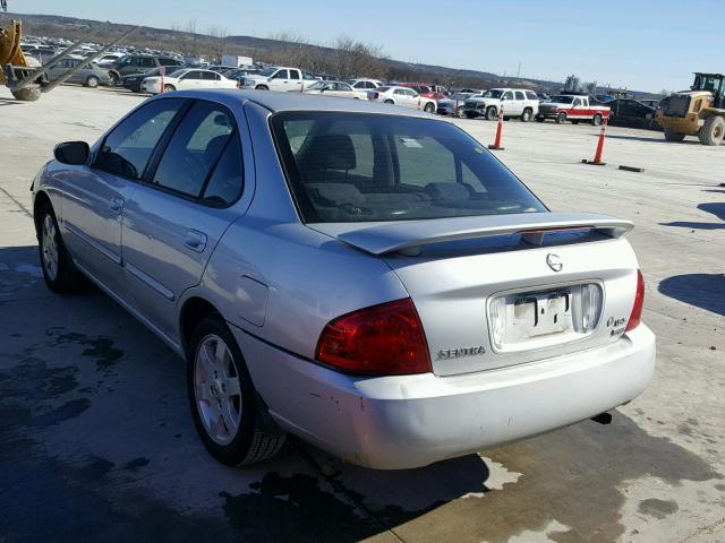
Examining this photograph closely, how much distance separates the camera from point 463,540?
2.75m

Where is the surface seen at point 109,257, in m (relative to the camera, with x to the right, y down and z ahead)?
(-1.48, -0.08, 4.11)

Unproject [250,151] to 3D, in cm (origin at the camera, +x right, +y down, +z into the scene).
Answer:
(-49, -53, 311)

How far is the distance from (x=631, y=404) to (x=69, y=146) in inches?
152

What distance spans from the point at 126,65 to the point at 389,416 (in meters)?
39.9

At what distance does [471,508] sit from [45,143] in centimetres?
1302

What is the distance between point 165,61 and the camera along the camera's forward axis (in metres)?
38.7

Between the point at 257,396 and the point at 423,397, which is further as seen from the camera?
the point at 257,396

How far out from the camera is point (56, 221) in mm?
5035

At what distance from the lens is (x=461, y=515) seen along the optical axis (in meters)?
2.91

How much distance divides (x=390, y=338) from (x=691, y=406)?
2599 millimetres

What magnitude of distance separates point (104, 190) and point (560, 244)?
272 cm

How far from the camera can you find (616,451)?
11.6 feet

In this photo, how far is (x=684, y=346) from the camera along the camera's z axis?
5113 millimetres

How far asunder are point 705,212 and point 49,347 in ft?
35.3

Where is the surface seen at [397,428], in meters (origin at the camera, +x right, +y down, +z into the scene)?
(0.11, 0.52, 2.34)

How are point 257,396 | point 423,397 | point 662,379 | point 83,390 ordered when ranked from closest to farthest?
1. point 423,397
2. point 257,396
3. point 83,390
4. point 662,379

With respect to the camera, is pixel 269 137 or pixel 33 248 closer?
pixel 269 137

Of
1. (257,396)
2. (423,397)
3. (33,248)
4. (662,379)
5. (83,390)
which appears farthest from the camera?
(33,248)

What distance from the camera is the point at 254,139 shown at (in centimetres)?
313

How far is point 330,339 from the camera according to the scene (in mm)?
2424

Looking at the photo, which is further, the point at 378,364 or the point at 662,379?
the point at 662,379

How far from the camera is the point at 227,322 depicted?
2904mm
